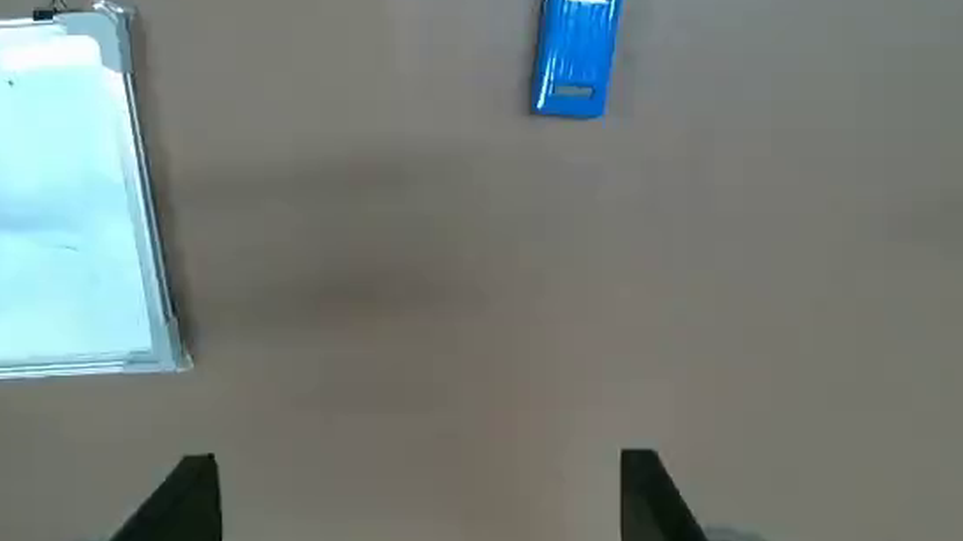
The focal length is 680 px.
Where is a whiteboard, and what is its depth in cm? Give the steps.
Position in the image: (29, 238)
Edge pixels: (27, 20), (43, 372)
Span in the image = sqrt((43 - 27)**2 + (372 - 20)**2) = 352 px
True span ~ 29.1 cm
Depth = focal length * true span / span in the image = 680 * 29.1 / 352 = 56.2 cm
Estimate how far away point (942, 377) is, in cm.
58.4
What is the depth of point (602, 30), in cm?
49.4
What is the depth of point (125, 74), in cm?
52.3
